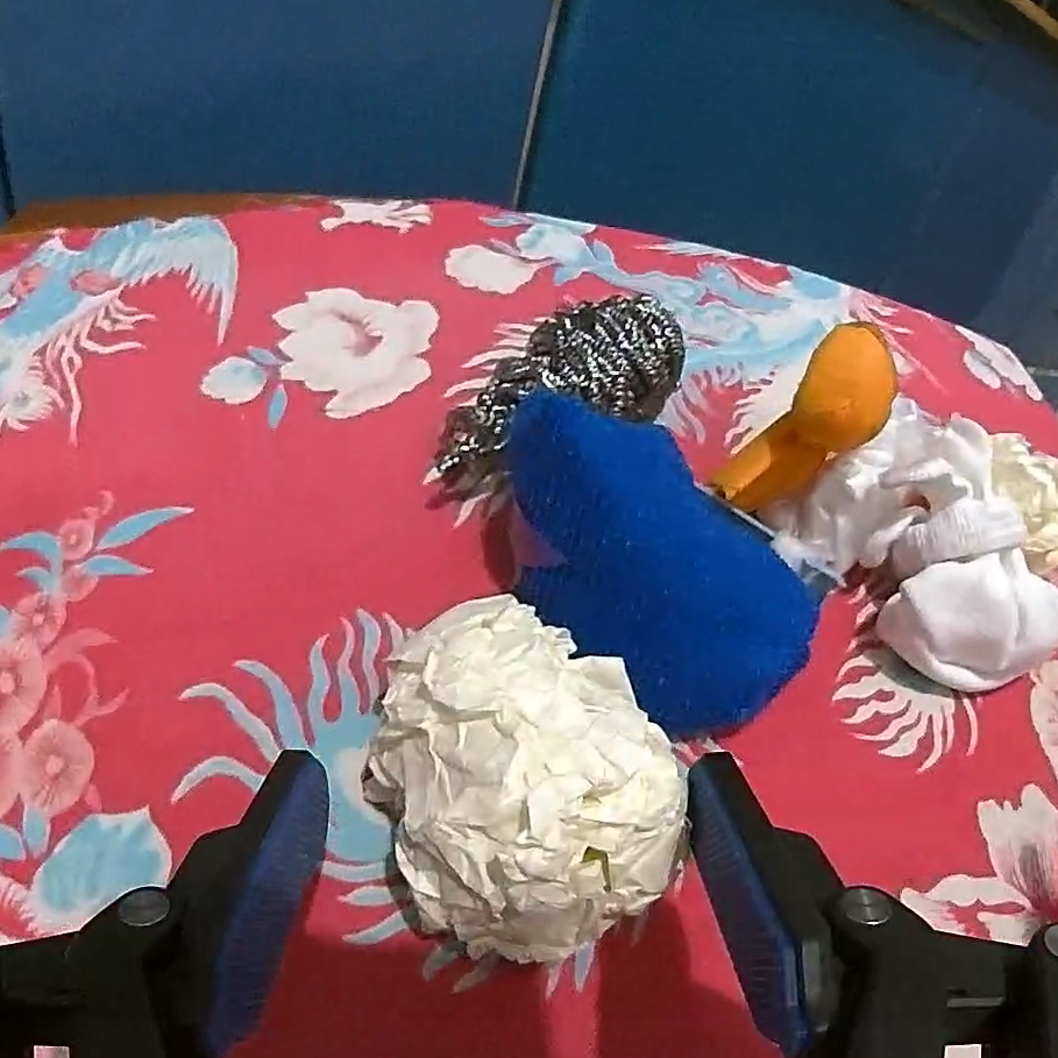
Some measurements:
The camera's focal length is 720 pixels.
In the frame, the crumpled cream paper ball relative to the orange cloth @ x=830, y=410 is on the left.
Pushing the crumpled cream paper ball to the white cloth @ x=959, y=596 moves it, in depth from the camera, farther
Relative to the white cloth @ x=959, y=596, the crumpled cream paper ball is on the left in the image.
